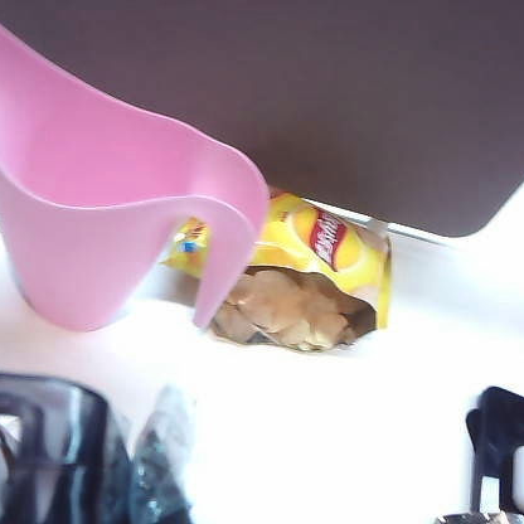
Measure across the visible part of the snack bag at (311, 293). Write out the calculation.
Actual size ≈ 14.1 cm
Endpoints: (287, 347), (345, 221)
Size in the image = √((345 - 287)² + (347 - 221)²) = 139 px
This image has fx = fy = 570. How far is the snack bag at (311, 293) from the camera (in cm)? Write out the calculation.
Depth = focal length × actual size / size in the image = 570 × 14.1 / 139 = 57.8 cm
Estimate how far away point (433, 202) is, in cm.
61.0
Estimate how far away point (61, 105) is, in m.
0.435
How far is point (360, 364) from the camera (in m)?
0.540
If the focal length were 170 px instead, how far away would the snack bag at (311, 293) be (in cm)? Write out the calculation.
Depth = focal length × actual size / size in the image = 170 × 14.1 / 139 = 17.2 cm
